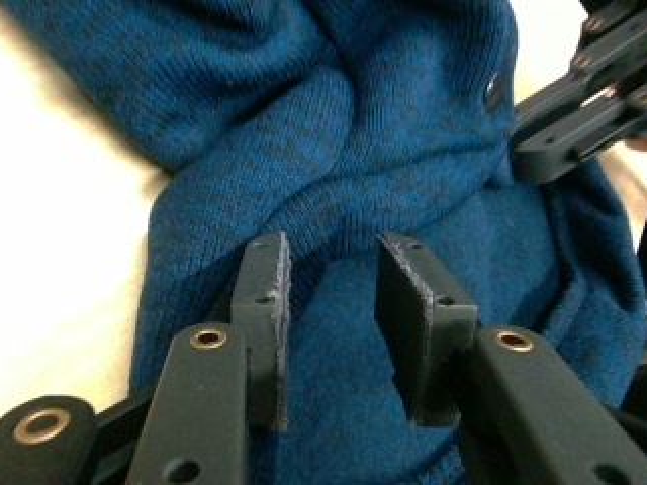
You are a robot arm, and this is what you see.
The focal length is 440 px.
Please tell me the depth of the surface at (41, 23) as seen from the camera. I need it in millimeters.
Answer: approximately 105 millimeters
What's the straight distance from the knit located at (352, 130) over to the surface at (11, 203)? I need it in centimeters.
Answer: approximately 9 centimeters
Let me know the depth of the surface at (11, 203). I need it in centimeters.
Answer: approximately 10 centimeters
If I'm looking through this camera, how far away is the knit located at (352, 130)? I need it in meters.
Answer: approximately 0.14 meters
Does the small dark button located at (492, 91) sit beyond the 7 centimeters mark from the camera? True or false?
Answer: true
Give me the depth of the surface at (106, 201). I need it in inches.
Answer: approximately 4 inches
